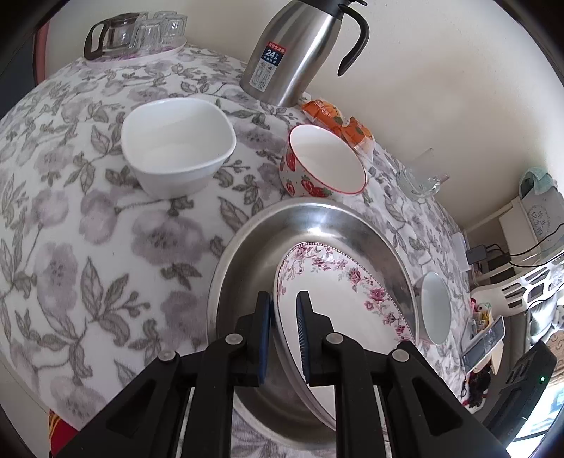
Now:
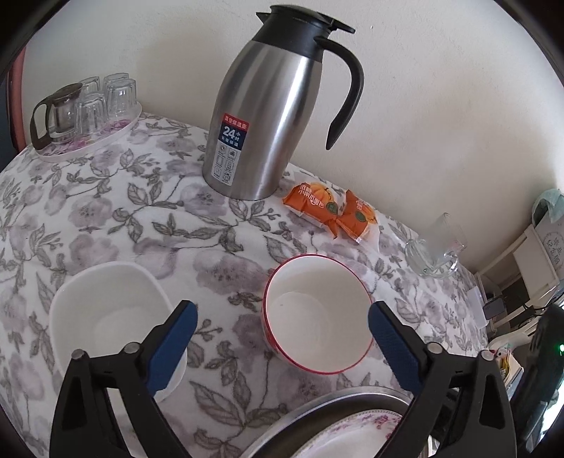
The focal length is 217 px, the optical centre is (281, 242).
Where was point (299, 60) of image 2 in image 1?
[326, 16]
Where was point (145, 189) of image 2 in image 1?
[195, 86]
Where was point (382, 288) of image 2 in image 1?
[373, 184]
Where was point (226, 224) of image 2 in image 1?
[258, 111]
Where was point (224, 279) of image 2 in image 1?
[254, 140]
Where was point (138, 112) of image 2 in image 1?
[183, 42]
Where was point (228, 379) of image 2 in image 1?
[250, 200]
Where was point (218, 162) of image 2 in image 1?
[257, 74]
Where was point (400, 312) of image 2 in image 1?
[387, 207]
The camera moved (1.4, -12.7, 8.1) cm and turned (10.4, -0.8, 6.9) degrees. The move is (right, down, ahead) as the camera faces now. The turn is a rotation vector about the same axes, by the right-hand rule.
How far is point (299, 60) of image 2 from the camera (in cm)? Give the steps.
Same point in image 1: (326, 16)
Lens distortion: too large to triangulate
Estimated depth ~ 17.3 cm
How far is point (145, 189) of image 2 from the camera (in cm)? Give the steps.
Same point in image 1: (195, 86)
Lens distortion: too large to triangulate
Estimated depth ~ 25.4 cm
